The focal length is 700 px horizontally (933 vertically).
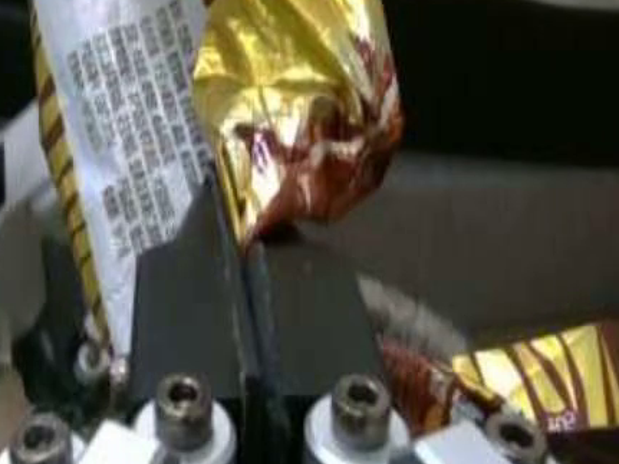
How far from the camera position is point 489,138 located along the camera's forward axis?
0.669m

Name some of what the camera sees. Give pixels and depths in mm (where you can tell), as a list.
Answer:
- brown-gold wrapper [586,374]
- gold snack wrapper [236,2]: 130 mm

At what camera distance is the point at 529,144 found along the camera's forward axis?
0.681m

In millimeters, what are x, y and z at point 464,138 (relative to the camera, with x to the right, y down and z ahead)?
(135, -63, 666)

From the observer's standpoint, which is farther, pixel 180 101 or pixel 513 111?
pixel 513 111

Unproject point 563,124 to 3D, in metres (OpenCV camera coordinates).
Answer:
(0.222, -0.072, 0.676)

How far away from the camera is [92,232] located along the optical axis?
13.1cm

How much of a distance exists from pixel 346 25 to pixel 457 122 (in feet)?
1.777

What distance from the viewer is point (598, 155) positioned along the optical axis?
0.703m

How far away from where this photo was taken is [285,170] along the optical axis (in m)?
0.124

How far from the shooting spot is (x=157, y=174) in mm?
131

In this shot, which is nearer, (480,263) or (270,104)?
(270,104)

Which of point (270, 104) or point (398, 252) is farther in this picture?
point (398, 252)

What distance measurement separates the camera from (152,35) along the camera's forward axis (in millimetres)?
133

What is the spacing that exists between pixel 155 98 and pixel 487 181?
1.940 ft

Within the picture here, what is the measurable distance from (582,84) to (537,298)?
213 mm

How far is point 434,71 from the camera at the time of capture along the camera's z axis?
622 millimetres
